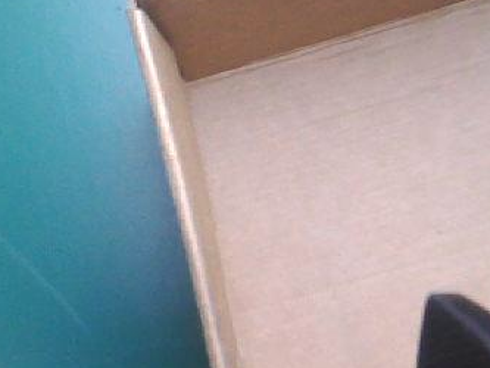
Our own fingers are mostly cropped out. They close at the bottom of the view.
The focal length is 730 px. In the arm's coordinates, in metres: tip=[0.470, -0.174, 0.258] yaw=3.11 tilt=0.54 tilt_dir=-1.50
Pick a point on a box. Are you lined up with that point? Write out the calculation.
Box: pixel (398, 100)
Going straight down, the gripper lands at: (199, 311)
Gap right in the picture ≈ 0.084 m
Gap up in the picture ≈ 0.084 m
Picture right, in the arm's axes = (cos(yaw), sin(yaw)) = (cos(3.11), sin(3.11)) = (-1.000, 0.032)
Picture up, in the arm's axes = (-sin(yaw), cos(yaw)) = (-0.032, -1.000)
Move = gap right * picture right + gap up * picture up = 0.084 * (-1.000, 0.032) + 0.084 * (-0.032, -1.000) = (-0.087, -0.081) m
Goal = tip + move = (0.470, -0.174) + (-0.087, -0.081) = (0.383, -0.255) m
Distance to move = sqrt((-0.087)^2 + (-0.081)^2) = 0.119 m
Lined up (within 0.02 m)? 0.119 >= 0.02, so no
